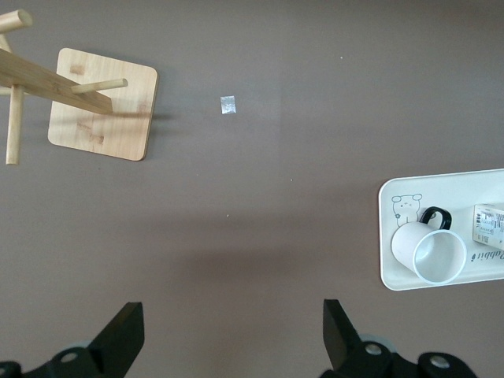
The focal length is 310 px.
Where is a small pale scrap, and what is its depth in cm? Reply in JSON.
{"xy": [228, 105], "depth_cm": 52.8}
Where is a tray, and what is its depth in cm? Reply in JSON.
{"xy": [405, 197], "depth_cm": 57.0}
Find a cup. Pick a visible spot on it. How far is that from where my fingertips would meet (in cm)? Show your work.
Where the fingertips would meet: pixel (235, 307), depth: about 16.4 cm
Cup: pixel (433, 252), depth: about 58.2 cm
Forward = object depth - fingertip depth = 58.2 - 16.4 = 41.8 cm
Right of the fingertips: about 35.4 cm
Down from the fingertips: about 5.3 cm
Straight-line distance = sqrt(forward^2 + right^2 + down^2) = sqrt(41.8^2 + 35.4^2 + 5.3^2) = 55.0 cm
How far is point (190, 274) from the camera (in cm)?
56.2
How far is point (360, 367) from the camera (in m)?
0.095
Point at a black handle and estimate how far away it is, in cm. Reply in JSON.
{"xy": [426, 216], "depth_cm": 56.7}
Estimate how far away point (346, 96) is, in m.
0.539
